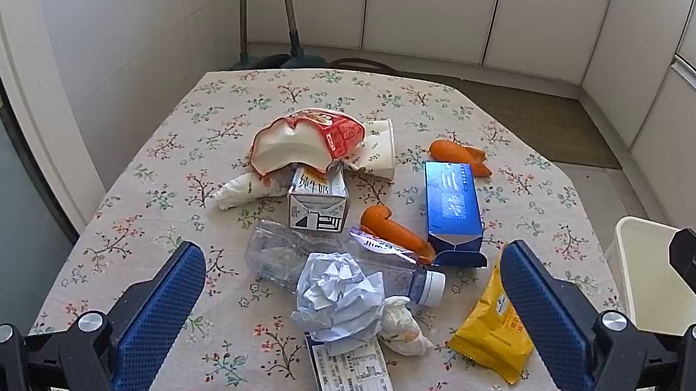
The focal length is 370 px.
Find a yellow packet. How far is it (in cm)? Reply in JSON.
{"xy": [494, 338], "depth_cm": 26.8}
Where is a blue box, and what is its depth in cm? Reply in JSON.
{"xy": [454, 224], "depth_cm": 34.1}
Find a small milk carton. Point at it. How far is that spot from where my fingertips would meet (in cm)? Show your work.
Where the fingertips would meet: at (353, 240), depth ≈ 13.1 cm
Small milk carton: at (317, 197), depth ≈ 31.0 cm
Ahead = object depth - fingertip depth = 31.0 - 13.1 = 17.9 cm
Right of the fingertips ≈ -3.1 cm
Down from the fingertips ≈ 1.0 cm
Straight-line distance = sqrt(ahead^2 + right^2 + down^2) = sqrt(17.9^2 + (-3.1)^2 + 1.0^2) = 18.2 cm
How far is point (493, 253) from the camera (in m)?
0.36
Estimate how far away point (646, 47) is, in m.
0.76
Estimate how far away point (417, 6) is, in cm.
104.7
